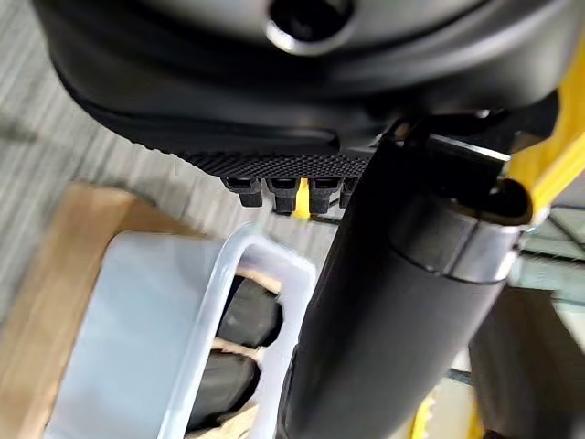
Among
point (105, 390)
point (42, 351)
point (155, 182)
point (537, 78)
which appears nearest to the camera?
point (537, 78)

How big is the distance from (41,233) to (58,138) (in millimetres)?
207

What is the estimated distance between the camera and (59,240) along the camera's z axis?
0.59 meters

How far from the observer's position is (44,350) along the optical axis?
1.700ft

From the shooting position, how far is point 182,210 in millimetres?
921

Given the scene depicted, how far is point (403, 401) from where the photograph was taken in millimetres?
67

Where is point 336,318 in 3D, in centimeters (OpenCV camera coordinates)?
(0.7, 2.0, 6.3)

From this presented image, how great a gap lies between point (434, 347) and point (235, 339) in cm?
56.7

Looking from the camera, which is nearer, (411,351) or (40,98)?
(411,351)

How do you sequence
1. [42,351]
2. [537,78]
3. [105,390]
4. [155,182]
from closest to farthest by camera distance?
[537,78] → [105,390] → [42,351] → [155,182]

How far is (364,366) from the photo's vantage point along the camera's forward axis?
6.4 centimetres

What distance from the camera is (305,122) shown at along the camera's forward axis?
0.06 metres

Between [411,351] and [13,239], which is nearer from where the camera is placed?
[411,351]

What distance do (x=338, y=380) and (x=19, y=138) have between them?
766mm

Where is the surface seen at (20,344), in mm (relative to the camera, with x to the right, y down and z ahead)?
(-570, 221, 539)

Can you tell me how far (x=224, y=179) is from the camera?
15.9 cm

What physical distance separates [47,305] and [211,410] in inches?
15.24

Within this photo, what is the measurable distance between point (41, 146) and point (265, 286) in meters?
0.55

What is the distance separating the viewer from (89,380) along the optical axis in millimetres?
470

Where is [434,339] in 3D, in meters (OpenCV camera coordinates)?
(0.027, 0.023, 0.060)

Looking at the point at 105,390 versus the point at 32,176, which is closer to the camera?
the point at 105,390

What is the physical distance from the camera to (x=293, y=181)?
0.512 ft
